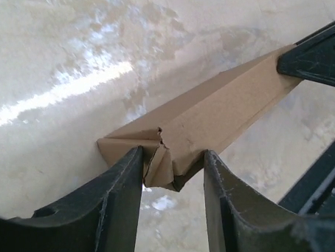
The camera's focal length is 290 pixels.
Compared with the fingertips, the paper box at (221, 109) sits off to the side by 2.6 cm to the right.
